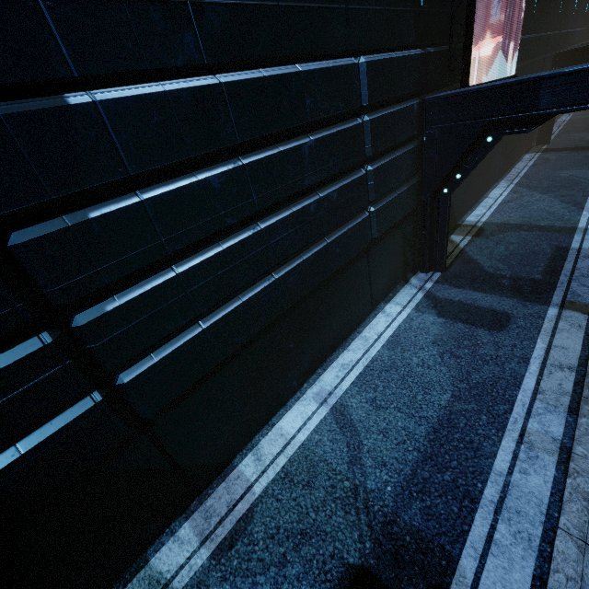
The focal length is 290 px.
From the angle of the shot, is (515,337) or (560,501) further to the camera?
(515,337)

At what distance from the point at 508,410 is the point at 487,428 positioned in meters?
0.59

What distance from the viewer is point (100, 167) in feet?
9.66

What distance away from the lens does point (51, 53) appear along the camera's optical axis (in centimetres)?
266

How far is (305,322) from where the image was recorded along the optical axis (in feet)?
20.7

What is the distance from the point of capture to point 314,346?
6781mm

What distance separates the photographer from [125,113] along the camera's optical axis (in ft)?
9.81

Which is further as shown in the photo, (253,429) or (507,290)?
(507,290)

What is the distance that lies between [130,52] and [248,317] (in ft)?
11.6

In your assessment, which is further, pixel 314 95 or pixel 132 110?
pixel 314 95

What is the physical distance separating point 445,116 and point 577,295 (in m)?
5.58

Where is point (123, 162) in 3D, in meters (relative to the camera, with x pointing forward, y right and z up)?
(3.08, -1.78, 1.38)

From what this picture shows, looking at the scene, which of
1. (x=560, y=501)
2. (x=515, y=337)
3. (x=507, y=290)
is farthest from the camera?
(x=507, y=290)

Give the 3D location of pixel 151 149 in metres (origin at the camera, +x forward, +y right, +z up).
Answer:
(3.23, -1.57, 1.59)

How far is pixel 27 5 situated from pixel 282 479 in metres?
6.66

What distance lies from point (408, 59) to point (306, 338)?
21.3ft

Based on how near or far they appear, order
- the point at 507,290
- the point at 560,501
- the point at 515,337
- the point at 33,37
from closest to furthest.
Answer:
the point at 33,37 < the point at 560,501 < the point at 515,337 < the point at 507,290

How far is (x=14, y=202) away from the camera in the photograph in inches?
101

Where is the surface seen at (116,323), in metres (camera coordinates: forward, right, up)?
(3.39, -2.05, -0.33)

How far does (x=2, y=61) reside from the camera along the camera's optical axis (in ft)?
8.09

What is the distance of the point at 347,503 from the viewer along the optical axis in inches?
185

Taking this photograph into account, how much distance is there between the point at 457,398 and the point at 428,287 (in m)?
4.03

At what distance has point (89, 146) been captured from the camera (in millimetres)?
2846
